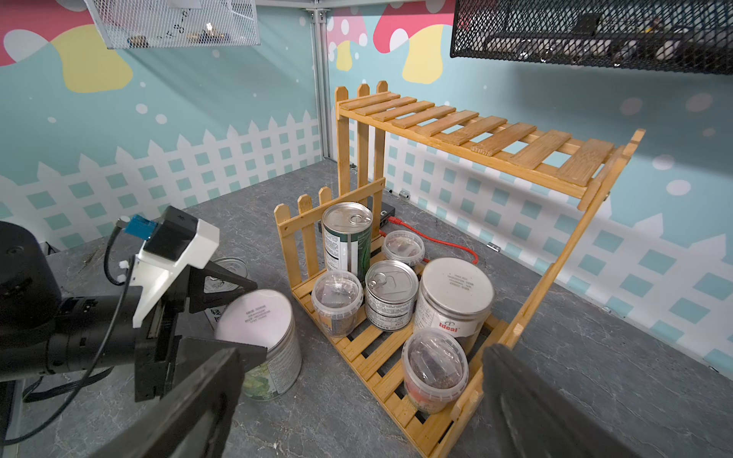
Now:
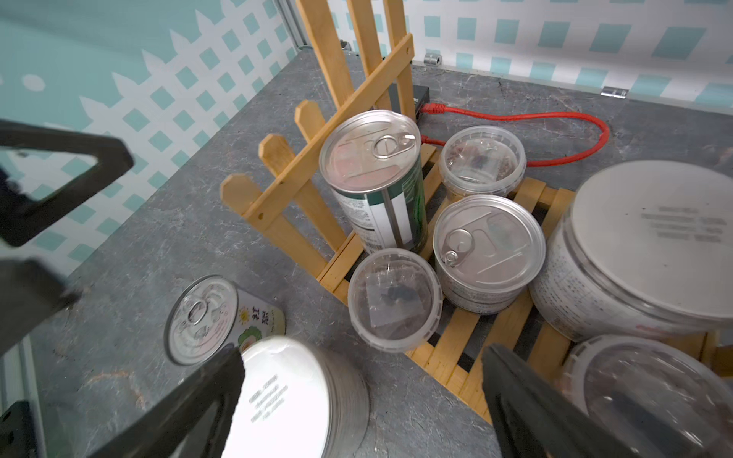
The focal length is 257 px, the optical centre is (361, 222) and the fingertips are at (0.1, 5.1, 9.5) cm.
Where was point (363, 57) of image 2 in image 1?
[358, 177]
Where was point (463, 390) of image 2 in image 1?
[359, 367]
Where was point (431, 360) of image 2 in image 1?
[346, 347]
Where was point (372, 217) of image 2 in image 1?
[339, 250]
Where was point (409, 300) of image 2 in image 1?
[345, 295]
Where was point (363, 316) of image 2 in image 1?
[319, 297]
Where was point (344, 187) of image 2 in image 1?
[331, 228]
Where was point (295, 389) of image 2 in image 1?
[273, 313]
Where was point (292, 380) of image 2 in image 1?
[273, 309]
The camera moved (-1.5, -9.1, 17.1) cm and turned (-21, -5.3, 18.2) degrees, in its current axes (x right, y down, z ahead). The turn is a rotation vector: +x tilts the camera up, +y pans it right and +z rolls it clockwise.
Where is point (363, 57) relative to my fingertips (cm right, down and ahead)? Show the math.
Match in image 1: (358, 177)
Lens distortion: small, but non-square pixels can throw off triangulation
Estimated depth ≈ 21.2 cm
Right of the camera ≈ 0.2 cm
Down from the camera ≈ -12.7 cm
From the fingertips = (right, down, depth) - fingertips = (0.2, -12.7, 21.2) - (0.1, 5.1, 9.5) = (0.1, -17.8, 11.7) cm
Is that point where the fingertips would close? no
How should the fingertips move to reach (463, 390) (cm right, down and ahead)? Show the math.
Match in image 1: (359, 367)
Lens distortion: small
With the camera's turn undone = (359, 367) rotated by (21, 5.3, -18.2) degrees = (408, 253)
Parallax in y = 253 - 390 = -137 px
Pixels from centre = 253 - 222 = 31 px
Depth = (focal length · move down - pixels from centre · move ahead) / parallax = (257 · (-9.1) - 31 · 17.1) / (-137) = (-2338.7 - 530.1) / (-137) = -2868.8 / (-137) = 20.9 cm
Right of the camera ≈ 8.3 cm
Down from the camera ≈ 12.8 cm
From the fingertips = (right, down, depth) - fingertips = (8.3, 12.8, 20.9) - (0.1, 5.1, 9.5) = (8.2, 7.7, 11.4) cm
Is that point where the fingertips would close? no
